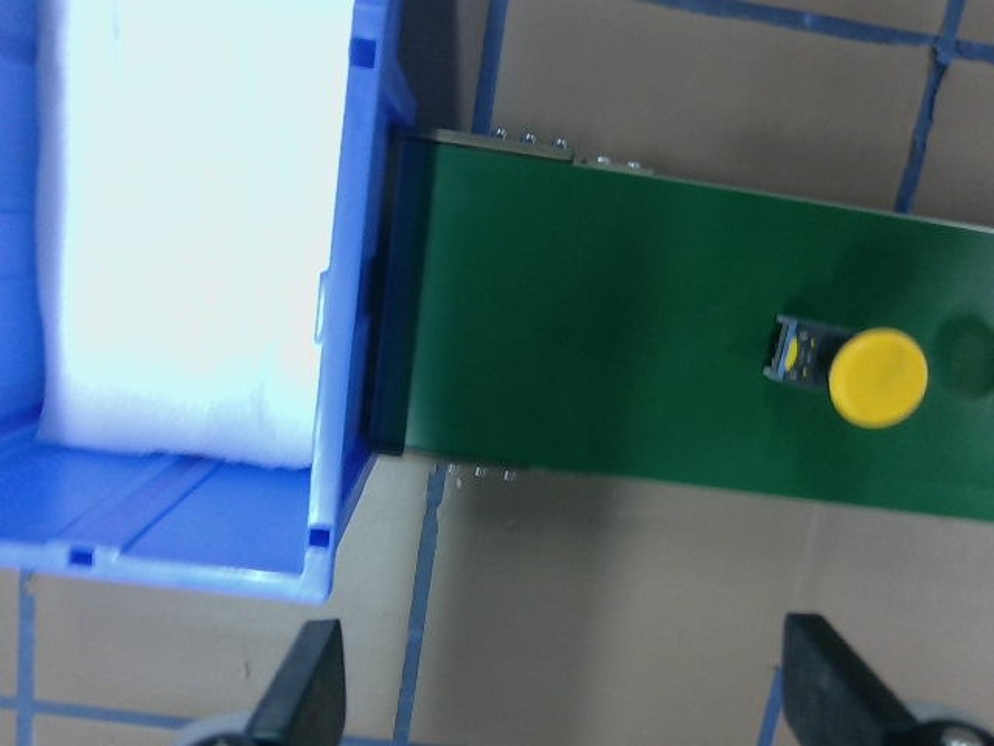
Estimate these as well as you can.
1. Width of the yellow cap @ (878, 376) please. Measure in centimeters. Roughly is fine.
4 centimeters.
